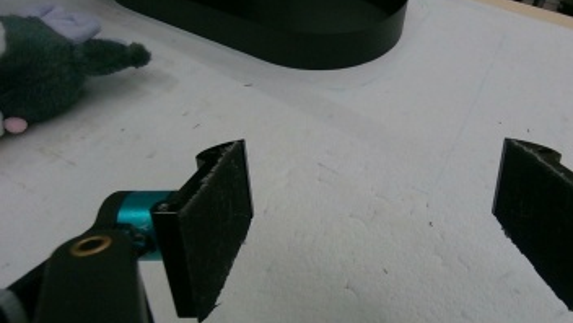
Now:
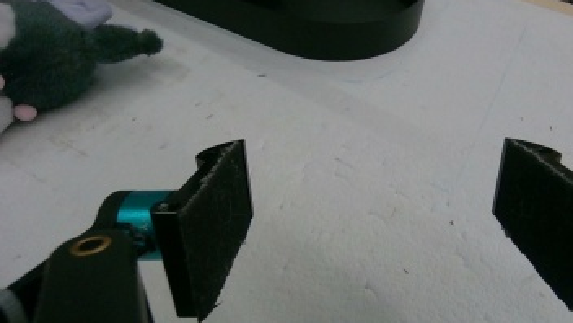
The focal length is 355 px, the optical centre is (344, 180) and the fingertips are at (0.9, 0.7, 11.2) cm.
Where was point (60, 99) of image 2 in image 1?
[50, 111]
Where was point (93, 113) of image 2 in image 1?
[82, 124]
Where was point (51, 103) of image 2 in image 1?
[40, 115]
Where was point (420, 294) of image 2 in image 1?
[399, 293]
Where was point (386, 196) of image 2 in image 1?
[367, 199]
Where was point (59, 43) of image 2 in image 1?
[48, 57]
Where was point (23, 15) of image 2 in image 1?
[14, 31]
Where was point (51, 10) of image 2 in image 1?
[41, 26]
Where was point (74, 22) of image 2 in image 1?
[63, 36]
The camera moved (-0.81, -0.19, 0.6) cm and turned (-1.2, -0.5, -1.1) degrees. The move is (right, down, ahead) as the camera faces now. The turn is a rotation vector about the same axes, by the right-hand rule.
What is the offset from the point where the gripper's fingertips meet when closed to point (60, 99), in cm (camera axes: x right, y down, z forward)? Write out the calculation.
In image 1: (50, 111)
Lens distortion: small
Without the rotation = (50, 111) rotated by (1.2, 0.5, 1.1) degrees = (55, 98)
Disparity in x = 55 − 60 = -5 px, too small to triangulate
Depth by eye ≈ 20.7 cm
Right of the camera ≈ -16.7 cm
Down from the camera ≈ -4.8 cm
From the fingertips = (right, down, depth) − fingertips = (-16.7, -4.8, 20.7) − (0.9, 0.7, 11.2) = (-17.6, -5.5, 9.5) cm
Would the fingertips close on that exact spot? no
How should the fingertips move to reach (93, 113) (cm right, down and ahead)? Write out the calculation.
In image 1: (82, 124)
Lens distortion: small
Without the rotation = (82, 124) rotated by (1.2, 0.5, 1.1) degrees = (87, 112)
Disparity in x = 87 − 93 = -6 px, too small to triangulate
Depth by eye ≈ 21.2 cm
Right of the camera ≈ -15.2 cm
Down from the camera ≈ -4.1 cm
From the fingertips = (right, down, depth) − fingertips = (-15.2, -4.1, 21.2) − (0.9, 0.7, 11.2) = (-16.1, -4.8, 10.0) cm
Would the fingertips close on that exact spot? no
